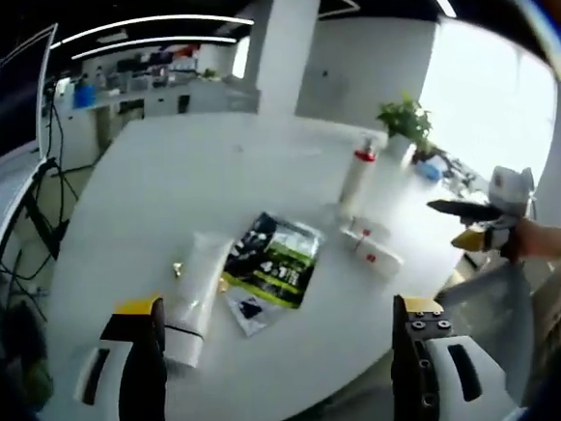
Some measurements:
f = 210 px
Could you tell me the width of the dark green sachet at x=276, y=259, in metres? 0.115 metres
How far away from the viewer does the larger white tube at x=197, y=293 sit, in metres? 0.194 metres
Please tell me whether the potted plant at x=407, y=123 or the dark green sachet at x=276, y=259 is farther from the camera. the potted plant
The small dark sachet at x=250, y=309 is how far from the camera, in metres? 0.215 metres
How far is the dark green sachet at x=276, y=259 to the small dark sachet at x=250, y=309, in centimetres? 8.6 centimetres
